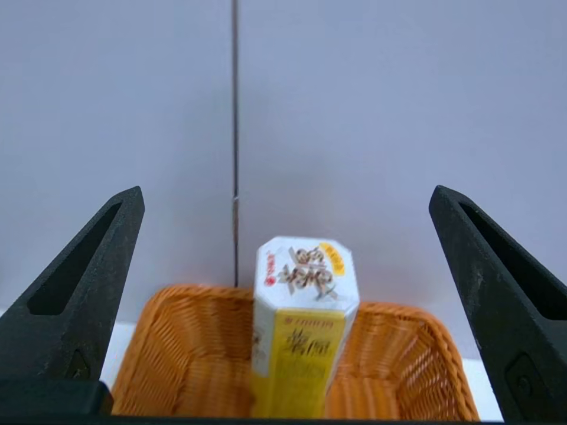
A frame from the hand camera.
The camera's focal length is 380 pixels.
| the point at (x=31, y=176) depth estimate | 13.0 inches |
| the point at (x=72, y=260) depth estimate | 3.3 inches |
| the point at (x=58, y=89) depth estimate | 10.9 inches |
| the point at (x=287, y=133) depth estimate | 11.7 inches |
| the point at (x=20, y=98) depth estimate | 11.1 inches |
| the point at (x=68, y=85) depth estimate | 10.9 inches |
